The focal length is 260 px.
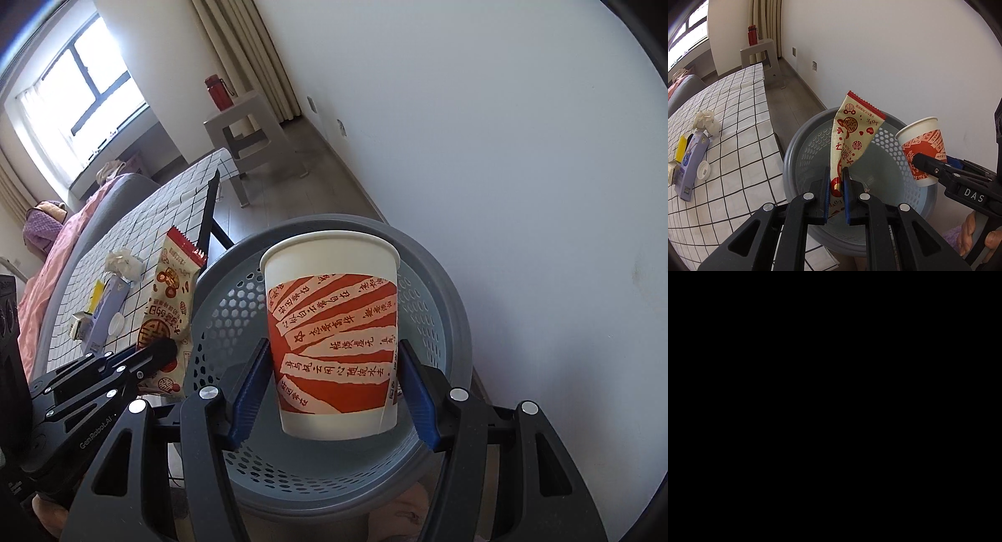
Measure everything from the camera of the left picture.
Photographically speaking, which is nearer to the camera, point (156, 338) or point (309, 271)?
point (309, 271)

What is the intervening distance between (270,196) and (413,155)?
0.891 meters

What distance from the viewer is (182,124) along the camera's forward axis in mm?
1520

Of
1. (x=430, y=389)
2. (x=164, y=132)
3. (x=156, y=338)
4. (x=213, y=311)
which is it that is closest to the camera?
(x=430, y=389)

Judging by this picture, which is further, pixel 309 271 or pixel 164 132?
pixel 164 132

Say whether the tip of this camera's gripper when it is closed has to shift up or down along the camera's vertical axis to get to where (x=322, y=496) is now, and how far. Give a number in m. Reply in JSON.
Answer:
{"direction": "down", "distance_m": 0.107}

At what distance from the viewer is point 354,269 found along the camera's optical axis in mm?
97

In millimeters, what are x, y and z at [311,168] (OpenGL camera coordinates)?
(-115, 539, -1173)

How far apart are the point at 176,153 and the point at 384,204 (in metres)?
2.461

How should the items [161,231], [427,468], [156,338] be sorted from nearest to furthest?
1. [427,468]
2. [156,338]
3. [161,231]

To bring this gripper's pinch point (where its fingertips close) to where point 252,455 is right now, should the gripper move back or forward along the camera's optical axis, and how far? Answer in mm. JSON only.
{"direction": "forward", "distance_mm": 73}

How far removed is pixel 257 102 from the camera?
0.850 metres

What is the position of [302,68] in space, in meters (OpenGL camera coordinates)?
(-0.147, 0.935, -0.852)

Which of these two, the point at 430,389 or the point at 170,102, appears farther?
the point at 170,102

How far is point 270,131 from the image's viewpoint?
96.8 cm

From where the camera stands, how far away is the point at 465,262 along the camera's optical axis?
0.367 metres

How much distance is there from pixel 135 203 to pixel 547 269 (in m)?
1.461

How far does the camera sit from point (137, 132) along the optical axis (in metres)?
1.512

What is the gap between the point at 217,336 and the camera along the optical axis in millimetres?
261

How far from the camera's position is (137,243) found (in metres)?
0.422

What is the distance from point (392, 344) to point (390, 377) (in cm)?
1.4

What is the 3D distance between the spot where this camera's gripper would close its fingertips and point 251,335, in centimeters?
20.9

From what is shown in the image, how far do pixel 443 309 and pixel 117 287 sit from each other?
1.488 ft

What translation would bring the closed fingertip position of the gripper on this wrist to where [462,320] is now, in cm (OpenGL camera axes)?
(8.1, 1.0, -1.9)

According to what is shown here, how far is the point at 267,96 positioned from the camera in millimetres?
1459

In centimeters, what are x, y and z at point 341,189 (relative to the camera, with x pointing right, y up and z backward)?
(2.7, 36.2, -100.4)

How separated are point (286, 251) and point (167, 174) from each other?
277.6cm
